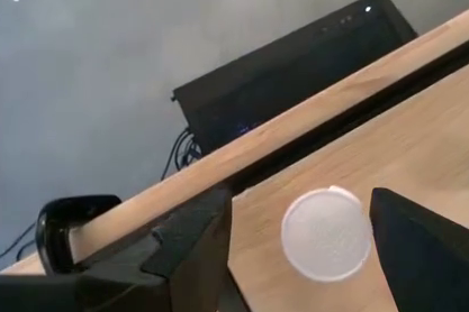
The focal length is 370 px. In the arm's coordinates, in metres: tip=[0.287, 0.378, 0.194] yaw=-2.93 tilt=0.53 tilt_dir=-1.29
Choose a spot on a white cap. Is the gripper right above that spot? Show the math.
White cap: at (327, 231)
Spot straight below the gripper: (303, 206)
Gap right in the image: about 0.011 m
Gap up in the image: about -0.011 m
Image right, in the arm's axes = (cos(yaw), sin(yaw)) = (cos(-2.93), sin(-2.93)) = (-0.978, -0.210)
Image up, in the arm's axes = (-sin(yaw), cos(yaw)) = (0.210, -0.978)
Move = gap right * image right + gap up * image up = 0.011 * (-0.978, -0.210) + (-0.011) * (0.210, -0.978) = (-0.013, 0.008) m
New position = tip + move = (0.287, 0.378) + (-0.013, 0.008) = (0.274, 0.386) m
Distance to move = sqrt((-0.013)^2 + 0.008^2) = 0.015 m
Lined up (within 0.02 m)? 0.015 < 0.02, so yes
